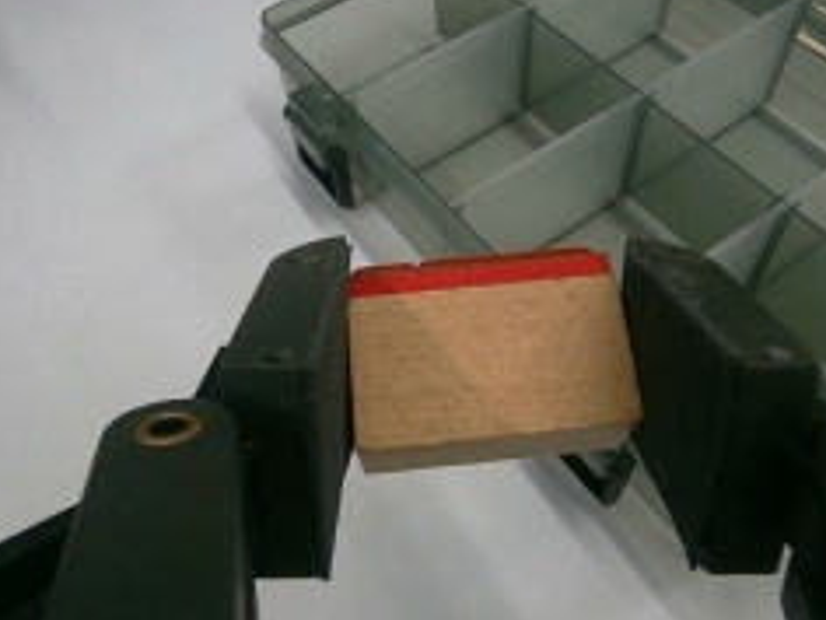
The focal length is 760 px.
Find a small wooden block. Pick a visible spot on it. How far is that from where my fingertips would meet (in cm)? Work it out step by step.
Where the fingertips would meet: pixel (492, 362), depth ~ 11.2 cm
Small wooden block: pixel (488, 376), depth ~ 9.4 cm
Forward = object depth - fingertip depth = 9.4 - 11.2 = -1.8 cm
Right of the fingertips ~ -0.2 cm
Down from the fingertips ~ 0.1 cm
Distance = sqrt(forward**2 + right**2 + down**2) = sqrt((-1.8)**2 + (-0.2)**2 + 0.1**2) = 1.8 cm
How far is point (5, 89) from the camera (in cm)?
27.9
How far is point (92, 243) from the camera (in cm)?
23.8
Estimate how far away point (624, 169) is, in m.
0.220
